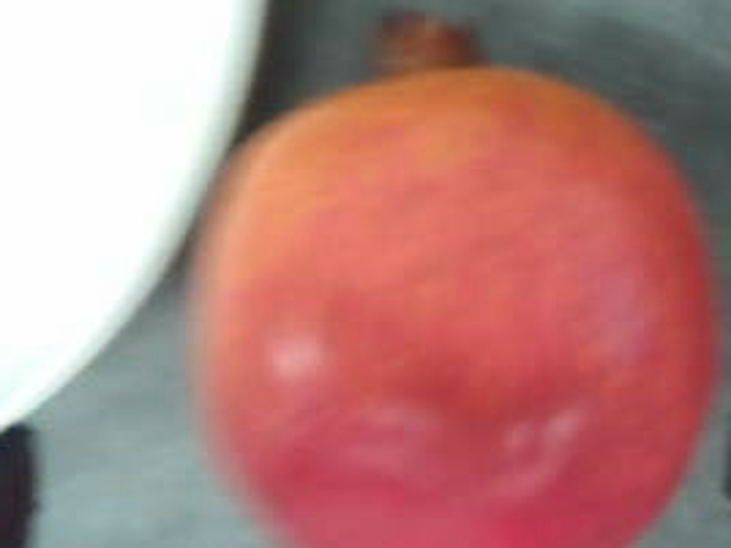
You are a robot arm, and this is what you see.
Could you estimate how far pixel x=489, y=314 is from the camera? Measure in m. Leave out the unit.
0.153
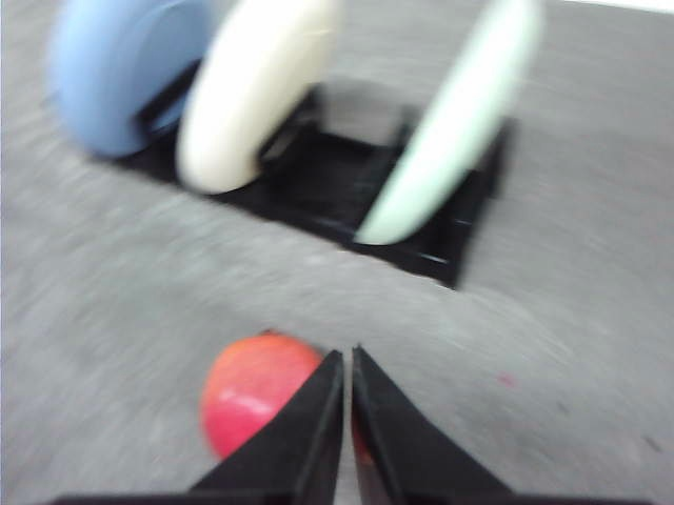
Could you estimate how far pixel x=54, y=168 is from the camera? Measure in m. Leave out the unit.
0.495
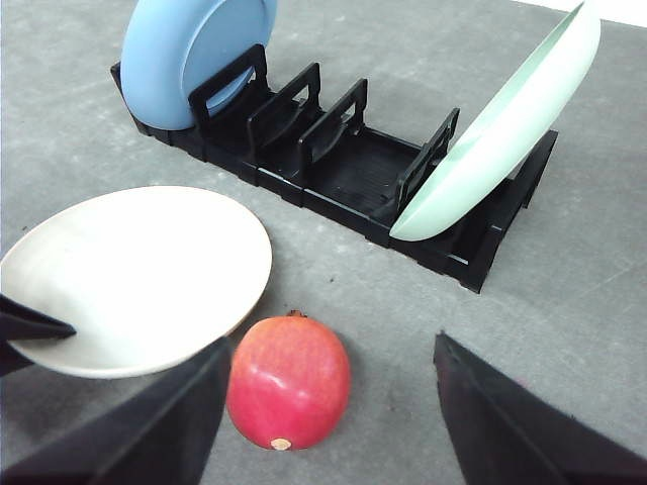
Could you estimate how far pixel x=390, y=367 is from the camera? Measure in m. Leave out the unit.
0.331
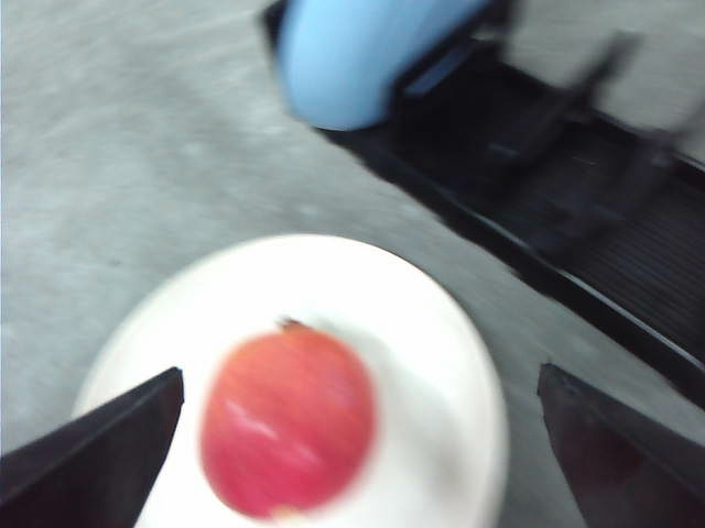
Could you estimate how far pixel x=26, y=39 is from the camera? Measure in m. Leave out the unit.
0.436
